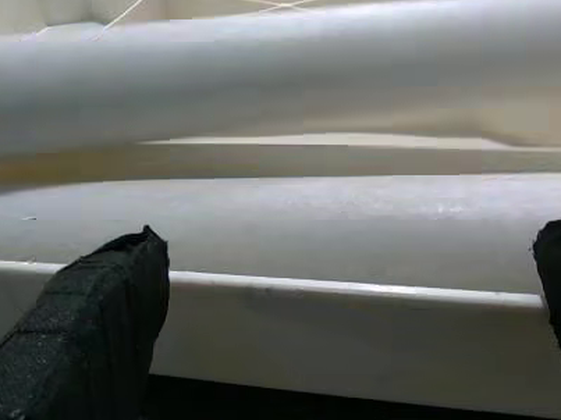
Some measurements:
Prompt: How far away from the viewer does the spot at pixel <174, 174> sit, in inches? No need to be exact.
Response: It's about 6 inches away.

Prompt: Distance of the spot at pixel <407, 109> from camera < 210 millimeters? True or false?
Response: True.

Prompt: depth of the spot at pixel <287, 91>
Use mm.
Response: About 140 millimeters from the camera.

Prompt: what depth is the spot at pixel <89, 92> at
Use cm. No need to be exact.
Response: 14 centimeters, roughly.

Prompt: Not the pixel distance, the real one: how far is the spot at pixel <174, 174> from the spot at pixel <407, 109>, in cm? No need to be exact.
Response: It comes to 6 centimeters.

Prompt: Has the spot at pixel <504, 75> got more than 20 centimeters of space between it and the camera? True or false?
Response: False.

